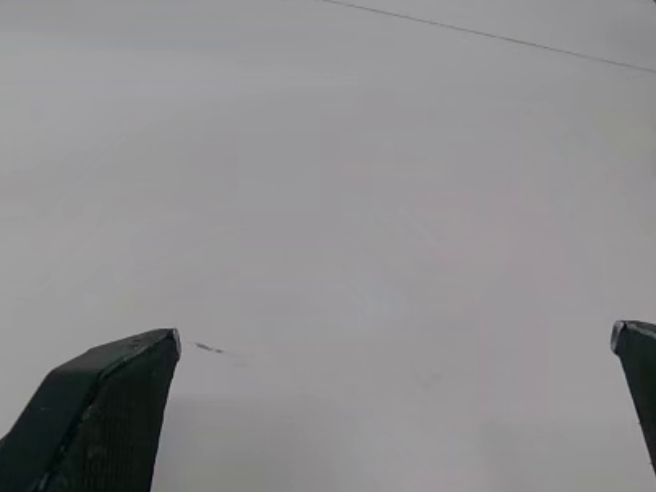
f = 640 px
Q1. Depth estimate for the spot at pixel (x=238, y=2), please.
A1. I'd estimate 0.285 m.

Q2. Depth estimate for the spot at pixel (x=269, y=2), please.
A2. I'd estimate 0.292 m.

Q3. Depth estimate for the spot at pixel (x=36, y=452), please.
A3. I'd estimate 0.063 m.

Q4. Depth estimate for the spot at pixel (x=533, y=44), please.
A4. I'd estimate 0.337 m.

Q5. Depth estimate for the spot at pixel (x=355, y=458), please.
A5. I'd estimate 0.137 m.

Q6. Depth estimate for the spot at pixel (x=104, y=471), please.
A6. I'd estimate 0.071 m.

